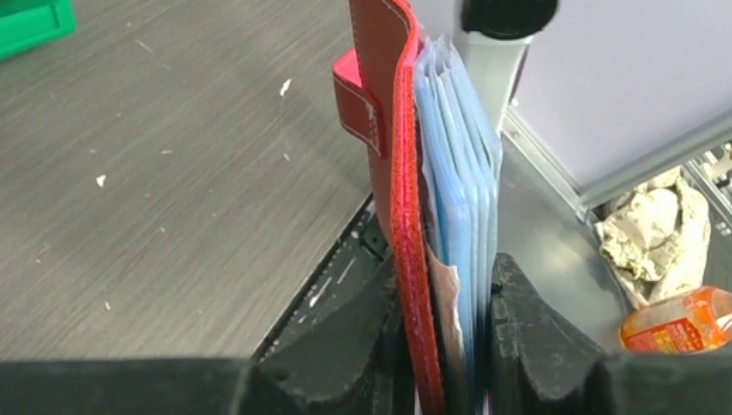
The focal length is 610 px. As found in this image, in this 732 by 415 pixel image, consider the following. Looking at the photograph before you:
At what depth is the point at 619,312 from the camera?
91.7cm

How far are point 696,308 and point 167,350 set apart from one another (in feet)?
2.189

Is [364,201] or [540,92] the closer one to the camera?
[364,201]

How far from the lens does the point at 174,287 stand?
1.769ft

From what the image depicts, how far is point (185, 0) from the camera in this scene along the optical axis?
2.198ft

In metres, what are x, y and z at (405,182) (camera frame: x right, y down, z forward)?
(0.007, -0.004, 0.106)

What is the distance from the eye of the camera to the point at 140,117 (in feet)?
1.917

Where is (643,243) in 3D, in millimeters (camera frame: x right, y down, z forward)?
(448, 59, 933)

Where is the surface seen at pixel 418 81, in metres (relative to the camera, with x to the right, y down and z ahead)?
(0.010, -0.024, 0.116)

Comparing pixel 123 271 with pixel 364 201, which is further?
pixel 364 201

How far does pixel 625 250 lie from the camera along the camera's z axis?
93.3 centimetres

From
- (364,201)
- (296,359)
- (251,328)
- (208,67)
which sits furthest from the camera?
(364,201)

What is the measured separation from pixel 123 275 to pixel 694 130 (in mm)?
752

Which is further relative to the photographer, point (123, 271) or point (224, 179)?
point (224, 179)

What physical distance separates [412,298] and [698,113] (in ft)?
2.808

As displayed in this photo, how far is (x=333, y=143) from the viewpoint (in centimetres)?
71.1

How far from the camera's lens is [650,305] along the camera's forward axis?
2.909 ft

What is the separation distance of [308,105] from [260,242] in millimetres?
188

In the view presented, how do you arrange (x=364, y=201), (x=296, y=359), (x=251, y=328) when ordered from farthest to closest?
(x=364, y=201), (x=251, y=328), (x=296, y=359)

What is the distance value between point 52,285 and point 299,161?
0.265 m

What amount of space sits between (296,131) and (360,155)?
0.276 ft

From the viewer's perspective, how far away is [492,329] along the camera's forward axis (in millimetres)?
101

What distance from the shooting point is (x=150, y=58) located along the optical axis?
61.5cm
